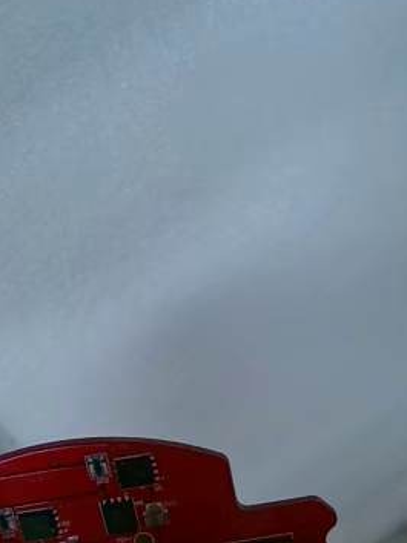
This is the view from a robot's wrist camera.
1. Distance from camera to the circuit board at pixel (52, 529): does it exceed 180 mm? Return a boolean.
False
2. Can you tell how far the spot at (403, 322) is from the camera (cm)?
Roughly 18.6 cm.
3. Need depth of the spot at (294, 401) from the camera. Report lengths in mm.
191 mm.
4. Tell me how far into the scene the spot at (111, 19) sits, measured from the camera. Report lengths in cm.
I'd say 15.5 cm.
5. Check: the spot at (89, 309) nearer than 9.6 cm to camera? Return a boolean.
False
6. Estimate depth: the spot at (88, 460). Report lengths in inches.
About 4.0 in from the camera.
